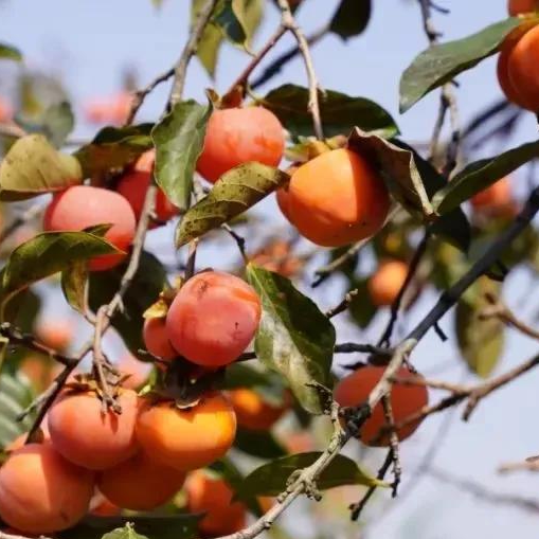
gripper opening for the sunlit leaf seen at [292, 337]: 3.5 cm
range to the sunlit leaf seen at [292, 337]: 74.2 cm
